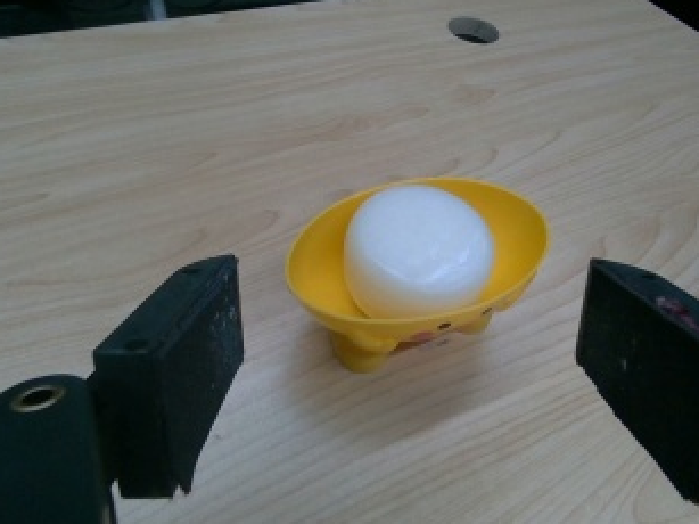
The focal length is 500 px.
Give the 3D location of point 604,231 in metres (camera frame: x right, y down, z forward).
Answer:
(0.165, -0.020, 0.314)

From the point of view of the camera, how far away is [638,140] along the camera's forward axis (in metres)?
0.38

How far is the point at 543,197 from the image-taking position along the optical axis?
1.077 ft

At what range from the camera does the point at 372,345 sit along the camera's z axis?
8.10 inches

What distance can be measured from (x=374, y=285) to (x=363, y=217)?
0.104 ft

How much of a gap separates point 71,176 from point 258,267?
13.1 cm

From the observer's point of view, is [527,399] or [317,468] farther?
[527,399]

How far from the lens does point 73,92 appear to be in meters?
0.35

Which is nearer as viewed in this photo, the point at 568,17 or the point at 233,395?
the point at 233,395

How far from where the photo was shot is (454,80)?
0.40 m

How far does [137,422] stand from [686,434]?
0.08 metres

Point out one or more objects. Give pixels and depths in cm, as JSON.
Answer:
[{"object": "bowl", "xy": [313, 260], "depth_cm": 22.4}]

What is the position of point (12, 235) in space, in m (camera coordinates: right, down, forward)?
(-0.181, -0.014, 0.268)

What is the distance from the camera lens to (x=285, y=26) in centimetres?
43.0

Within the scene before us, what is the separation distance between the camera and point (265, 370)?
23.5cm

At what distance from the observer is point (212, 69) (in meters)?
0.38

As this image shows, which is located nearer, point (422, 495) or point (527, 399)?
point (422, 495)

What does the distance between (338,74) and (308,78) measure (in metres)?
0.03
